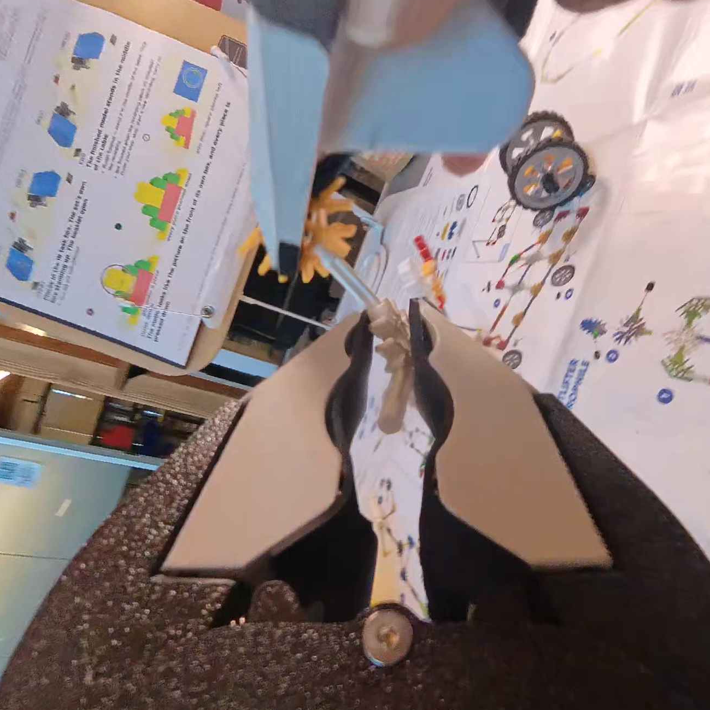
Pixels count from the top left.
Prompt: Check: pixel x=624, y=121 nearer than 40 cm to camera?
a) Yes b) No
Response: a

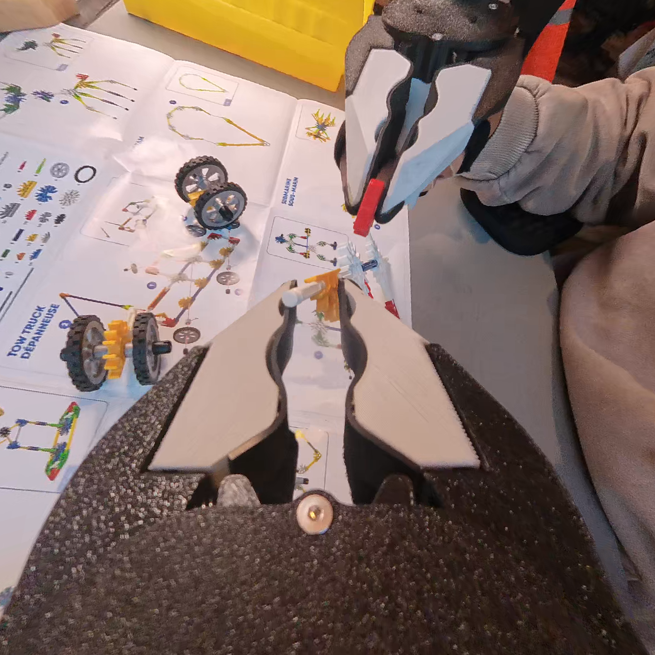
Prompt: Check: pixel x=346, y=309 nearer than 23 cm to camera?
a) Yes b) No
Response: a

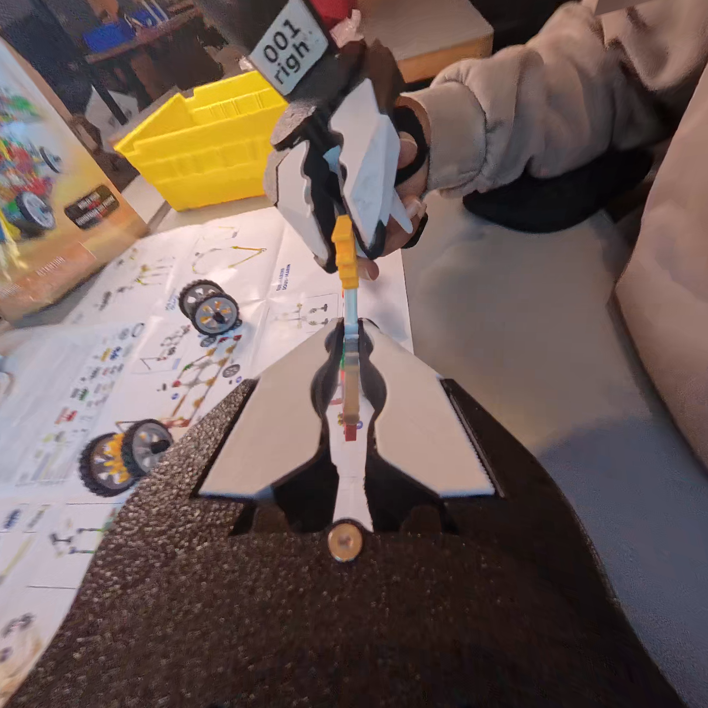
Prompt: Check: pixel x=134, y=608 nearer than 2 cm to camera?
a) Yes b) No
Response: b

